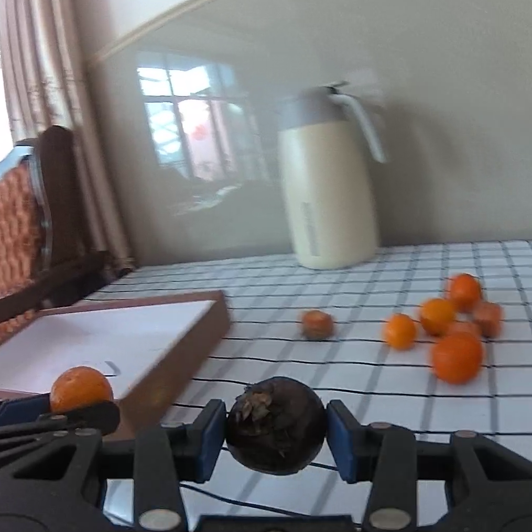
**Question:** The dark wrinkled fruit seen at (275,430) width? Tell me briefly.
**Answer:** To fit around the dark wrinkled fruit seen at (275,430), the fingers should spread 0.032 m.

